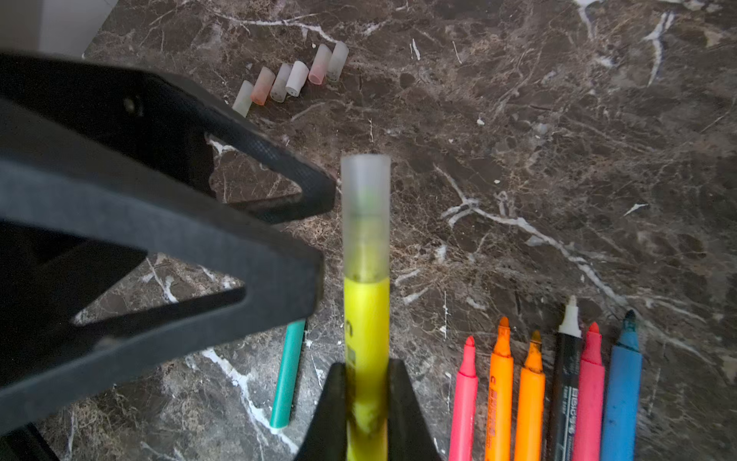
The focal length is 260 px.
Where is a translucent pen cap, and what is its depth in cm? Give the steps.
Pixel: (367, 168)
Edge pixels: (342, 218), (389, 218)
Span in the image = 389 - 342 = 47 px
Physical span ≈ 1.4 cm
Depth = focal length * physical span / span in the image = 260 * 1.4 / 47 = 7.7 cm
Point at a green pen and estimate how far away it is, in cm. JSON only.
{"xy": [285, 373], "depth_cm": 21.7}
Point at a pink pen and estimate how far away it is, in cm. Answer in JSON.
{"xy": [466, 381], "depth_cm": 18.8}
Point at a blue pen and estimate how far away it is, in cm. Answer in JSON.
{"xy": [625, 367], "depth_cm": 17.2}
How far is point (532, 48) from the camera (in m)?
0.25
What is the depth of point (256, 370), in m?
0.23
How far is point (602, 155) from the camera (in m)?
0.21
